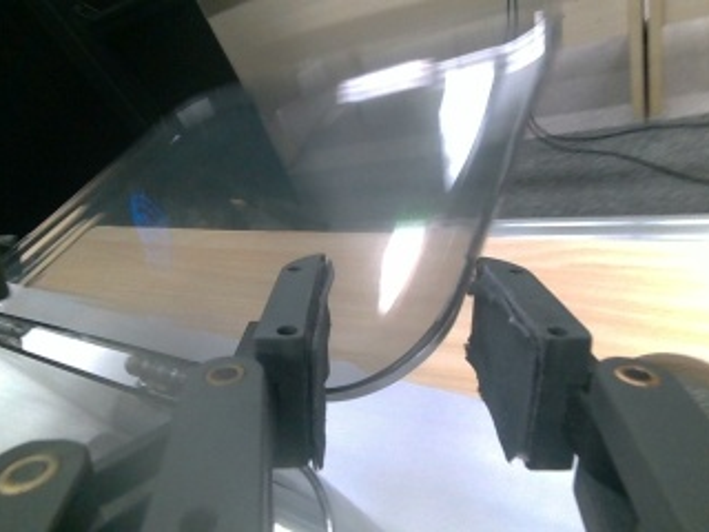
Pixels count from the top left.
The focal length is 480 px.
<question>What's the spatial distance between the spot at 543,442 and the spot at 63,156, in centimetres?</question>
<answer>approximately 142.3 centimetres</answer>
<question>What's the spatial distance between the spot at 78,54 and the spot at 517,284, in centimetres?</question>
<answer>approximately 140.6 centimetres</answer>
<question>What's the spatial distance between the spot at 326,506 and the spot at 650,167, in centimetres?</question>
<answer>approximately 120.9 centimetres</answer>
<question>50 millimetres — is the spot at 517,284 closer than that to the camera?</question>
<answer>nope</answer>
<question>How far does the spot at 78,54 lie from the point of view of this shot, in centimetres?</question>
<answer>approximately 118.3 centimetres</answer>
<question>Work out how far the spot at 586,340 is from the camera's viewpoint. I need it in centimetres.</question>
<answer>approximately 7.2 centimetres</answer>
